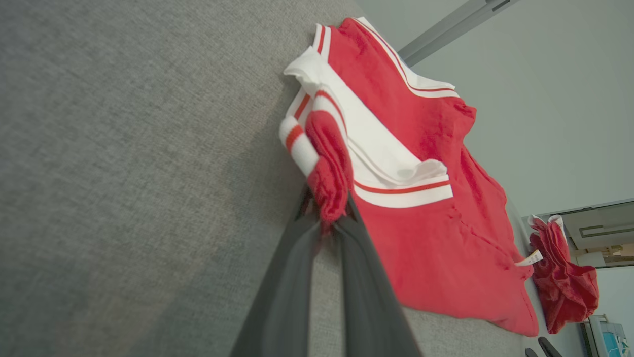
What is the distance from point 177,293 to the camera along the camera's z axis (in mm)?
89

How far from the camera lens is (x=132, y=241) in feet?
0.27

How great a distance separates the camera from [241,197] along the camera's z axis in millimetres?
111

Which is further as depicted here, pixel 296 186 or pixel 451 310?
pixel 451 310

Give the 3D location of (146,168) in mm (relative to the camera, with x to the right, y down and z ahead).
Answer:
(-63, -4, 90)

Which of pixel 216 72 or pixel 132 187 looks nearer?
pixel 132 187

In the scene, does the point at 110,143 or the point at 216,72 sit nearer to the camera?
the point at 110,143

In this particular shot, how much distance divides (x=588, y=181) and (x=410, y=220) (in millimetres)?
1067

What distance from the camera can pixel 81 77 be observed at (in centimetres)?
8.3

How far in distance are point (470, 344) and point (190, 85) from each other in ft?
0.92

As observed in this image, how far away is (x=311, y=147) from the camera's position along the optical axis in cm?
8.3

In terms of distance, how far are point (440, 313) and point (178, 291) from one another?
0.17 meters

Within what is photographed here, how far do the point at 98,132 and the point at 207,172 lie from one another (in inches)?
1.56

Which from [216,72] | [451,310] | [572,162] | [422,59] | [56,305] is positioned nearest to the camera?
[56,305]

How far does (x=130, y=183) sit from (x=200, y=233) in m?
0.03

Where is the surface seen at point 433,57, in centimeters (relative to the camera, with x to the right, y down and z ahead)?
(29.2, -30.4, 60.4)

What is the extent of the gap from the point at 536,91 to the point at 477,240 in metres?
0.61

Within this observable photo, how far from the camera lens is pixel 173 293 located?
0.09 metres

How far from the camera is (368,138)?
0.535 feet

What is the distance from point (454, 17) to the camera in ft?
1.70

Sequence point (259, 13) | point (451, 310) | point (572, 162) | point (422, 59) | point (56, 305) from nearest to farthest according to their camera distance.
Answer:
1. point (56, 305)
2. point (259, 13)
3. point (451, 310)
4. point (422, 59)
5. point (572, 162)

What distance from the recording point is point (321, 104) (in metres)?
0.09

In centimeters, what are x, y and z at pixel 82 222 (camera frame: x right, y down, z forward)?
(-7.5, 1.4, 7.6)
